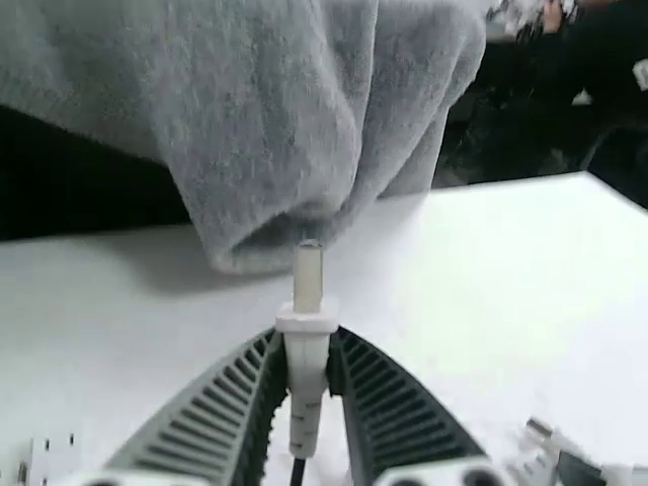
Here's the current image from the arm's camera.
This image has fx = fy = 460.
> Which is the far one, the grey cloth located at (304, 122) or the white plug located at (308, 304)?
The grey cloth
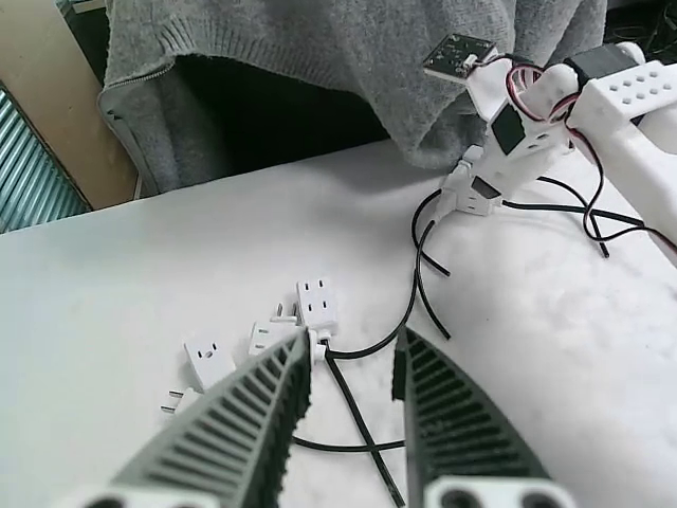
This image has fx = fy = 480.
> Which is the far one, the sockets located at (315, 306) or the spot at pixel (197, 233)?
The spot at pixel (197, 233)
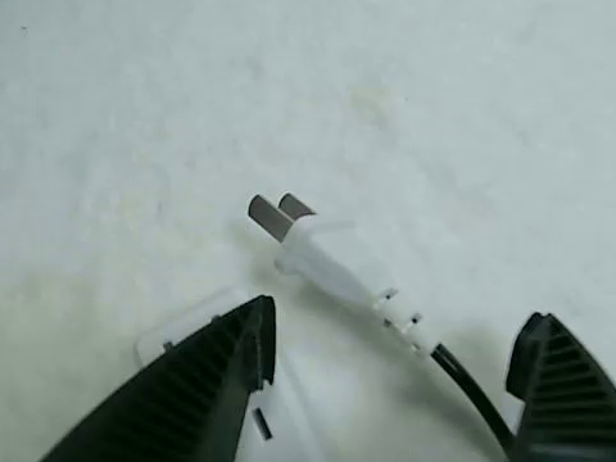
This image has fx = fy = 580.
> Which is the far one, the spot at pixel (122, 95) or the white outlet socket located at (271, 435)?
The spot at pixel (122, 95)
